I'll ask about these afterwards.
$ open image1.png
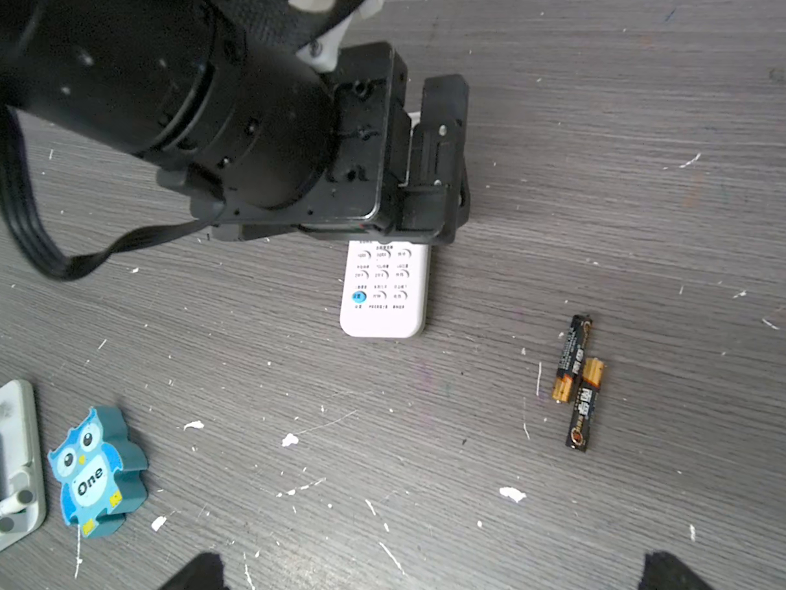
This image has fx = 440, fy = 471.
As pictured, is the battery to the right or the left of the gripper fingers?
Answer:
right
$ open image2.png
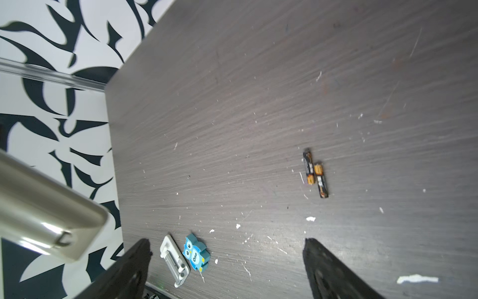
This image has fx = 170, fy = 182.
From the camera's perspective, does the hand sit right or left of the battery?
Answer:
left
